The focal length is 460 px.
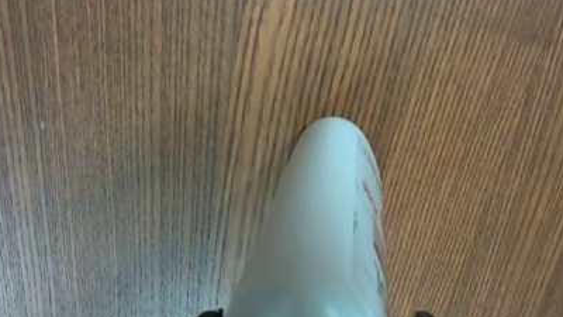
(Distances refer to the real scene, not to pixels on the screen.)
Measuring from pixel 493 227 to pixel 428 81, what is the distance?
71mm

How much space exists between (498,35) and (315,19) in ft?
0.214

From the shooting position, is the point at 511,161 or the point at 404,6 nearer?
the point at 404,6

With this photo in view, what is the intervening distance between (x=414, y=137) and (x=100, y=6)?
0.377 ft

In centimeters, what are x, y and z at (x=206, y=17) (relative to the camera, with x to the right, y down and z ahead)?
(-2.4, -4.5, 15.0)

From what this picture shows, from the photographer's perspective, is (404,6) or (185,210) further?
(185,210)

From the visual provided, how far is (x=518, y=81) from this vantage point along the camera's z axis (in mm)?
162

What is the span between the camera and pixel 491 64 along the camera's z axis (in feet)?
0.524

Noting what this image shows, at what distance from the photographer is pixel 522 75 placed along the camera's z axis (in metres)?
0.161

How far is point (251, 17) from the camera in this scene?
0.496ft

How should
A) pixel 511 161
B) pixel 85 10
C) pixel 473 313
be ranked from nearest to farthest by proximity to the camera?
1. pixel 85 10
2. pixel 511 161
3. pixel 473 313

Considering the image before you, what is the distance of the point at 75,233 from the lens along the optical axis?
0.176 metres

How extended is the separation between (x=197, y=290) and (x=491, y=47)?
5.76 inches

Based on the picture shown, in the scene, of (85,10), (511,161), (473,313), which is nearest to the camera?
(85,10)

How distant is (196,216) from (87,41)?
7.0cm

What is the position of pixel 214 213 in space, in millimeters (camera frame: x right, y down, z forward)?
(-25, 21, 176)

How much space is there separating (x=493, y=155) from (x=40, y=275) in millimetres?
182

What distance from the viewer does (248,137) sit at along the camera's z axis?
0.166 m

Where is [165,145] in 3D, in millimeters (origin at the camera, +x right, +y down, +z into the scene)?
(-40, -4, 165)

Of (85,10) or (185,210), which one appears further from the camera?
(185,210)

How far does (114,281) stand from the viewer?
18.4 centimetres

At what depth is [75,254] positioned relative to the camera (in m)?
0.179

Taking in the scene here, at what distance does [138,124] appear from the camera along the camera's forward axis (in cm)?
16.2
